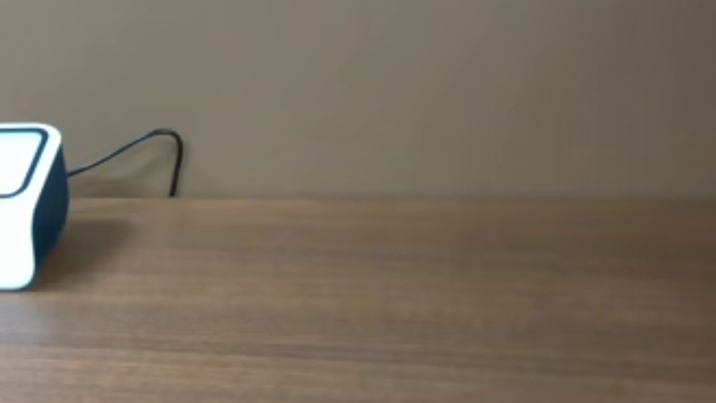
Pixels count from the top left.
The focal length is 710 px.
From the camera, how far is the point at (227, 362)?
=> about 40.9 centimetres
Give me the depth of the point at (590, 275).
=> about 51.9 centimetres
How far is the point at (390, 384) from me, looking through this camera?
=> about 40.0 centimetres
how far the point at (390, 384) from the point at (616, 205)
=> about 31.4 centimetres
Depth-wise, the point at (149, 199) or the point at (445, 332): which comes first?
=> the point at (445, 332)
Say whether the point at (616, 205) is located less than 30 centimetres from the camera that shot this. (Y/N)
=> N
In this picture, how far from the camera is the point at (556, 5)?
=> about 57.7 centimetres
